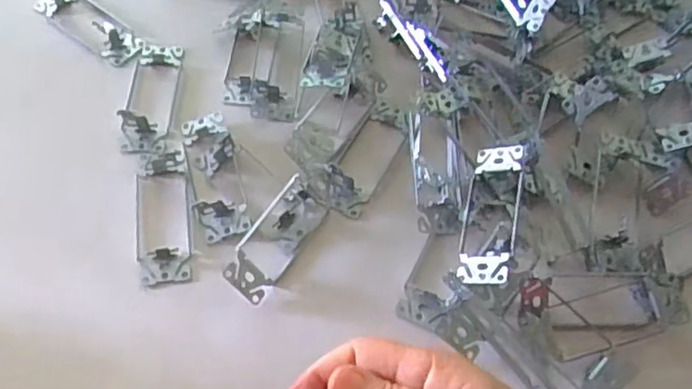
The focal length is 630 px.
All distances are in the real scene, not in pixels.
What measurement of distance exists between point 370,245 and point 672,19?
1.156 feet

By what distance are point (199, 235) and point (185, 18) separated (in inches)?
8.32

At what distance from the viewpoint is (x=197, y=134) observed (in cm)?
47.8

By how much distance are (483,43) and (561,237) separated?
0.176 metres

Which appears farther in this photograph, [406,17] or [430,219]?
[406,17]

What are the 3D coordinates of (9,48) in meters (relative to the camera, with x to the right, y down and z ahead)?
(-0.274, -0.119, 0.510)

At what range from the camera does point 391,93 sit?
20.04 inches

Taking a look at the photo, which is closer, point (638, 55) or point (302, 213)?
point (302, 213)

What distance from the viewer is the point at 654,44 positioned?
1.709 ft

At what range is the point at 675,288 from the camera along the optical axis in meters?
0.402

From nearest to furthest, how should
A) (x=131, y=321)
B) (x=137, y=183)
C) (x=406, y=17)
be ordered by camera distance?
(x=131, y=321)
(x=137, y=183)
(x=406, y=17)

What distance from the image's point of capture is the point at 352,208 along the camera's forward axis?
1.481ft

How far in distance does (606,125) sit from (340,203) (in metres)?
0.213

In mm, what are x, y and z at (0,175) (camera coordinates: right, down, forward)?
(-249, -14, 452)

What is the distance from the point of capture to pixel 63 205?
447mm

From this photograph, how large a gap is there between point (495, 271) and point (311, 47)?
23.5 centimetres

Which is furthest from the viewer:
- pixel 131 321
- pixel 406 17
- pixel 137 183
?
pixel 406 17

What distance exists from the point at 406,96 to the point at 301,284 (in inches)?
7.13

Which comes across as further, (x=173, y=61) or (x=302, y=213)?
(x=173, y=61)

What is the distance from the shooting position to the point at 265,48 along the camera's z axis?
0.526 m

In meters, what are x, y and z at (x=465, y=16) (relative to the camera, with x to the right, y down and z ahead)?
(0.104, -0.155, 0.545)

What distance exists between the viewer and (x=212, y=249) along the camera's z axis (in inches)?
17.09

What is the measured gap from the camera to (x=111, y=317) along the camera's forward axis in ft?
1.355
